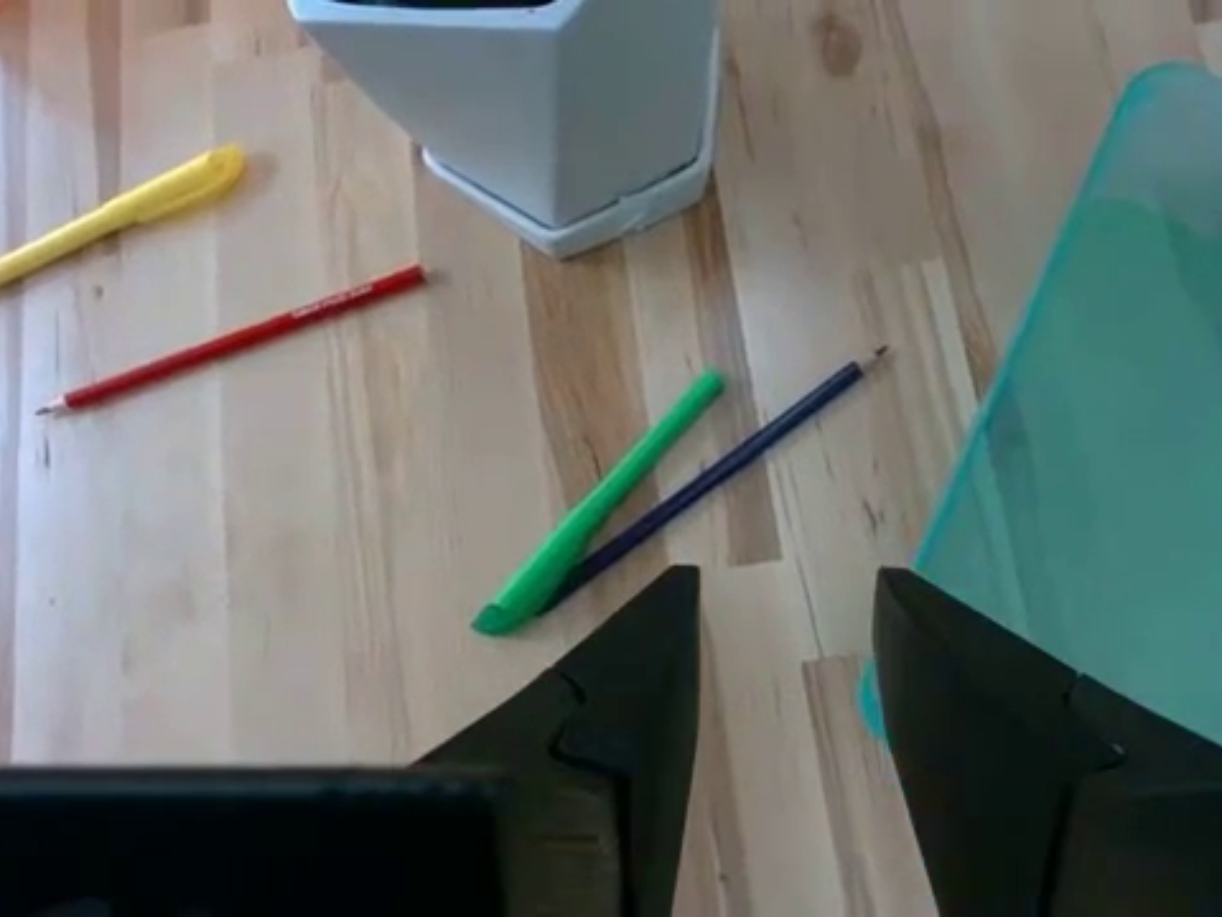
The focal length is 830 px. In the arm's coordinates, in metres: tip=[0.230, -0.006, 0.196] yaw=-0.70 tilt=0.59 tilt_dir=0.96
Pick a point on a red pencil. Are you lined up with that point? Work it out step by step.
Red pencil: pixel (232, 337)
Spot straight below the gripper: (790, 646)
Error right in the picture ≈ -0.234 m
Error up in the picture ≈ 0.129 m
Picture right, in the arm's axes = (cos(yaw), sin(yaw)) = (cos(-0.70), sin(-0.70)) = (0.765, -0.644)
Picture up, in the arm's axes = (-sin(yaw), cos(yaw)) = (0.644, 0.765)
Move = error right × picture right + error up × picture up = -0.234 × (0.765, -0.644) + 0.129 × (0.644, 0.765) = (-0.096, 0.249) m
New position = tip + move = (0.230, -0.006) + (-0.096, 0.249) = (0.134, 0.243) m
Distance to move = √((-0.096)² + 0.249²) = 0.267 m
Lined up (within 0.02 m)? 0.267 ≥ 0.02, so no
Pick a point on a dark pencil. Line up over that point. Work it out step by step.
Dark pencil: pixel (747, 454)
Spot straight below the gripper: (790, 646)
Error right in the picture ≈ -0.016 m
Error up in the picture ≈ 0.074 m
Picture right, in the arm's axes = (cos(yaw), sin(yaw)) = (cos(-0.70), sin(-0.70)) = (0.765, -0.644)
Picture up, in the arm's axes = (-sin(yaw), cos(yaw)) = (0.644, 0.765)
Move = error right × picture right + error up × picture up = -0.016 × (0.765, -0.644) + 0.074 × (0.644, 0.765) = (0.035, 0.067) m
New position = tip + move = (0.230, -0.006) + (0.035, 0.067) = (0.265, 0.061) m
Distance to move = √(0.035² + 0.067²) = 0.076 m
Lined up before moving (within 0.02 m)? 0.076 ≥ 0.02, so no
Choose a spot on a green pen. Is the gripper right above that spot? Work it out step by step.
Green pen: pixel (599, 500)
Spot straight below the gripper: (790, 646)
Error right in the picture ≈ -0.073 m
Error up in the picture ≈ 0.056 m
Picture right, in the arm's axes = (cos(yaw), sin(yaw)) = (cos(-0.70), sin(-0.70)) = (0.765, -0.644)
Picture up, in the arm's axes = (-sin(yaw), cos(yaw)) = (0.644, 0.765)
Move = error right × picture right + error up × picture up = -0.073 × (0.765, -0.644) + 0.056 × (0.644, 0.765) = (-0.020, 0.090) m
New position = tip + move = (0.230, -0.006) + (-0.020, 0.090) = (0.210, 0.084) m
Distance to move = √((-0.020)² + 0.090²) = 0.092 m
Lined up (within 0.02 m)? 0.092 ≥ 0.02, so no
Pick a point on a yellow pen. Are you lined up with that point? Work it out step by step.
Yellow pen: pixel (100, 220)
Spot straight below the gripper: (790, 646)
Error right in the picture ≈ -0.300 m
Error up in the picture ≈ 0.184 m
Picture right, in the arm's axes = (cos(yaw), sin(yaw)) = (cos(-0.70), sin(-0.70)) = (0.765, -0.644)
Picture up, in the arm's axes = (-sin(yaw), cos(yaw)) = (0.644, 0.765)
Move = error right × picture right + error up × picture up = -0.300 × (0.765, -0.644) + 0.184 × (0.644, 0.765) = (-0.111, 0.334) m
New position = tip + move = (0.230, -0.006) + (-0.111, 0.334) = (0.119, 0.328) m
Distance to move = √((-0.111)² + 0.334²) = 0.352 m
Lined up (within 0.02 m)? 0.352 ≥ 0.02, so no
